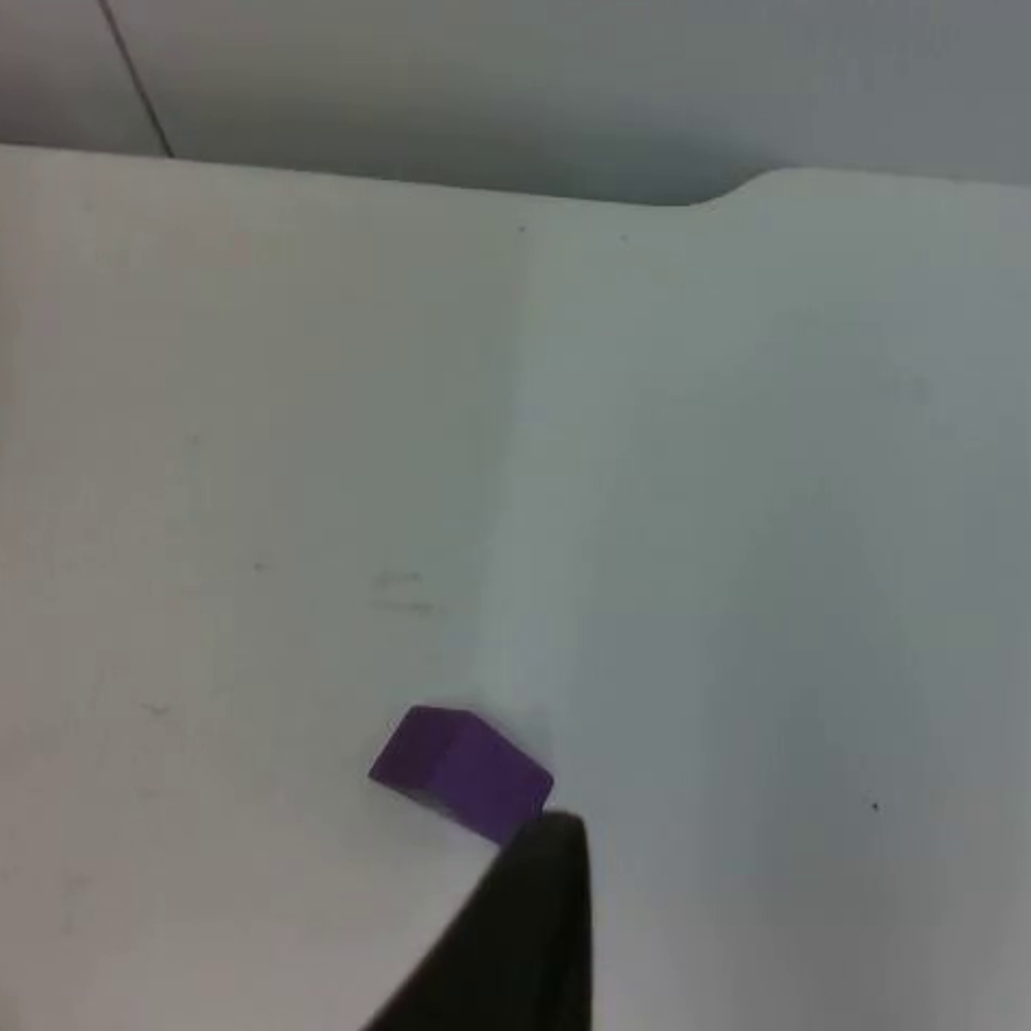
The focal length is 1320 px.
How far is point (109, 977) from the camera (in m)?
0.421
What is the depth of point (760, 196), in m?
0.570
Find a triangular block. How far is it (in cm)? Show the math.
Location: (461, 771)
Opposite edges: (443, 815), (491, 725)
Size in the image = sqrt((491 - 443)^2 + (815 - 725)^2) = 102 px
Real size: about 3.2 cm
Distance = focal length * real size / size in the image = 1320 * 3.2 / 102 = 41.4 cm
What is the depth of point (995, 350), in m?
0.532
